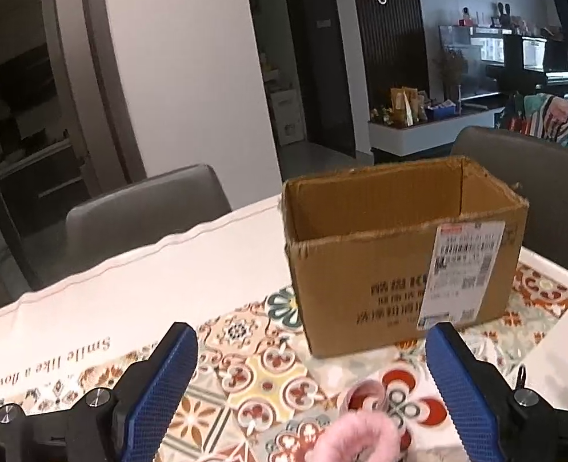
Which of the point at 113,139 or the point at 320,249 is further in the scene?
the point at 113,139

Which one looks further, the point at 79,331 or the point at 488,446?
the point at 79,331

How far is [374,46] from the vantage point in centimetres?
232.6

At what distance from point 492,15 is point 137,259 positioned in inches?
148.96

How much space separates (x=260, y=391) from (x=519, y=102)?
143.3cm

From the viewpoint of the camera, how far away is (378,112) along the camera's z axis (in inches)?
99.59

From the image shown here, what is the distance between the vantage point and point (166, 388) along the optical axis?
0.289 ft

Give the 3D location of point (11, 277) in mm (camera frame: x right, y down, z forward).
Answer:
(-1371, 225, 1360)

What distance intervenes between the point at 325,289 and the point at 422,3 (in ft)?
9.814

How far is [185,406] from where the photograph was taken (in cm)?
33.1

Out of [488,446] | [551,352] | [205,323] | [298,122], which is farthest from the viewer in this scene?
[298,122]

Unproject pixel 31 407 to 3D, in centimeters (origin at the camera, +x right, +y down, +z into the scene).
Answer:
(-34.3, 23.1, 33.5)

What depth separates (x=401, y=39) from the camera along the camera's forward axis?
237.3 cm

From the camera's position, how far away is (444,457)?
0.213 meters

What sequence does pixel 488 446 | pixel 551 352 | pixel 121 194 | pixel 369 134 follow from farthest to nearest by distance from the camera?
1. pixel 369 134
2. pixel 121 194
3. pixel 551 352
4. pixel 488 446

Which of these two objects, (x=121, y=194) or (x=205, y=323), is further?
(x=121, y=194)

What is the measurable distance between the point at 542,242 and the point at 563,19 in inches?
181.81

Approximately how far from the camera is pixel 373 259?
289 millimetres

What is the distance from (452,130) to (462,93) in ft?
1.922

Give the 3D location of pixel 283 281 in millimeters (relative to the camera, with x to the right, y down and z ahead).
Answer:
(-1, 70, 492)

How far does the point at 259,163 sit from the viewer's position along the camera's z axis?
1565 mm

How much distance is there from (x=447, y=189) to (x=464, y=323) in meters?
0.169

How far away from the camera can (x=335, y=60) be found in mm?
2764
